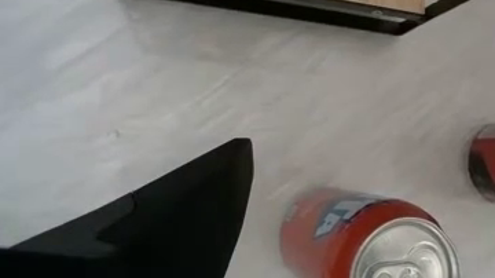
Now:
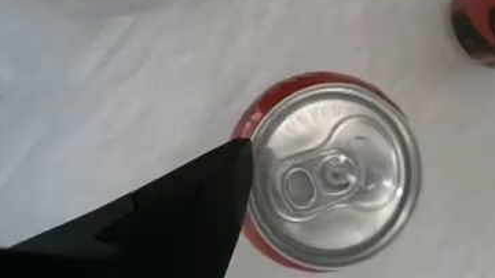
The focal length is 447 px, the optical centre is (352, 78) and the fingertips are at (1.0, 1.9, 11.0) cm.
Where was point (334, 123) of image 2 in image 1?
[413, 245]
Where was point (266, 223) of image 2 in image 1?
out of view
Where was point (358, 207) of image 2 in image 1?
out of view
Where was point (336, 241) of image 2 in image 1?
out of view
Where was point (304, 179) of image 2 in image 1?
out of view
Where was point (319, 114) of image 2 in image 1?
[405, 237]
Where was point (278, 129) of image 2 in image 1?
[379, 241]
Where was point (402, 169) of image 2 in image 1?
out of view
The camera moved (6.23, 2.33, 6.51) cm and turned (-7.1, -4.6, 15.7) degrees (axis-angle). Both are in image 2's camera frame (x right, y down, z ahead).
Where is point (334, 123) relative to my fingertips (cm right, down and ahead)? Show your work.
In image 1: (413, 245)
Lens distortion: small
Corrected for the turn = (413, 245) rotated by (7.1, 4.6, -15.7) degrees = (482, 161)
Parallax in x = 482 − 334 = 148 px
Pixels from centre = 482 − 352 = 130 px
Depth = (focal length × move right − pixels from centre × move ahead) ÷ parallax = (447 × 6.23 − 130 × 6.51) ÷ 148 = (2784.81 − 846.3) ÷ 148 = 1938.51 ÷ 148 = 13.1 cm
Right of the camera = (x − centre x) × depth ÷ focal length = (334 − 352) × 13.1 ÷ 447 = -0.5 cm
Down from the camera = (y − centre y) × depth ÷ focal length = (123 − 78) × 13.1 ÷ 447 = 1.3 cm
From the fingertips = (right, down, depth) − fingertips = (-0.5, 1.3, 13.1) − (1.0, 1.9, 11.0) = (-1.5, -0.6, 2.1) cm
Between the fingers? no
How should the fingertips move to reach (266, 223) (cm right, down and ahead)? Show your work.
In image 1: out of view, so can't triangulate
Depth ≈ 12.3 cm
Right of the camera = (x − centre x) × depth ÷ focal length = (266 − 352) × 12.3 ÷ 447 = -2.4 cm
Down from the camera = (y − centre y) × depth ÷ focal length = (223 − 78) × 12.3 ÷ 447 = 4.0 cm
From the fingertips = (right, down, depth) − fingertips = (-2.4, 4.0, 12.3) − (1.0, 1.9, 11.0) = (-3.4, 2.1, 1.3) cm
Between the fingers? no
